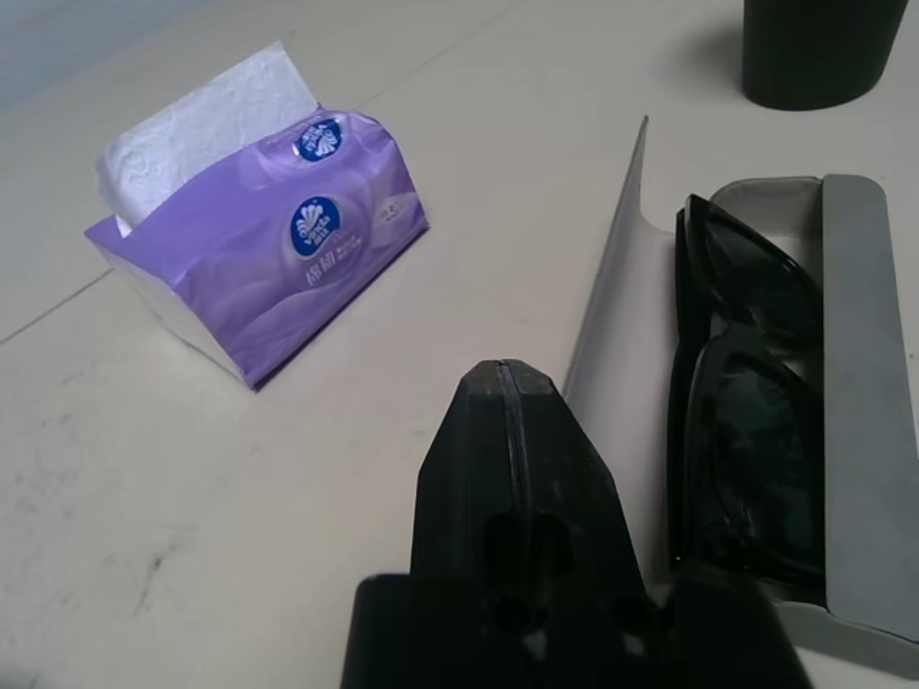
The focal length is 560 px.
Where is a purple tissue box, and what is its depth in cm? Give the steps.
Pixel: (260, 250)
Edges: (217, 162), (344, 305)
Size in pixels = √((344 − 217)² + (305 − 162)²) = 191 px
Actual size ≈ 7.8 cm
Depth = focal length × actual size / size in pixels = 560 × 7.8 / 191 = 22.9 cm
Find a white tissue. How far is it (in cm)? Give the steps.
Pixel: (260, 96)
Edges: (104, 198), (297, 70)
Size in pixels = √((297 − 104)² + (198 − 70)²) = 232 px
Actual size ≈ 10.1 cm
Depth = focal length × actual size / size in pixels = 560 × 10.1 / 232 = 24.4 cm
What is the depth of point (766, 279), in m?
0.17
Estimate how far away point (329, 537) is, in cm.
18.3
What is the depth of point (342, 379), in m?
0.23
